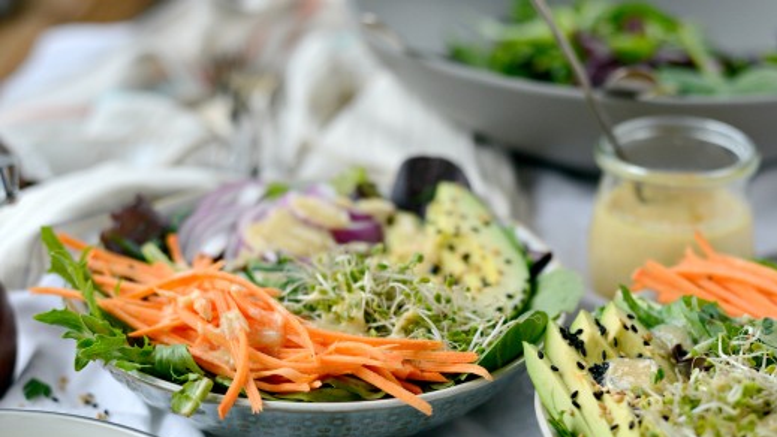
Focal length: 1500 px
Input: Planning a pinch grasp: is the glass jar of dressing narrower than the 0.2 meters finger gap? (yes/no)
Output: Yes
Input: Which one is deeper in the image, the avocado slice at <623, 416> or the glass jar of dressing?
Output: glass jar of dressing
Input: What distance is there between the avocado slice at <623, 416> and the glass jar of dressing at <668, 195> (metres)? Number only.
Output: 0.213
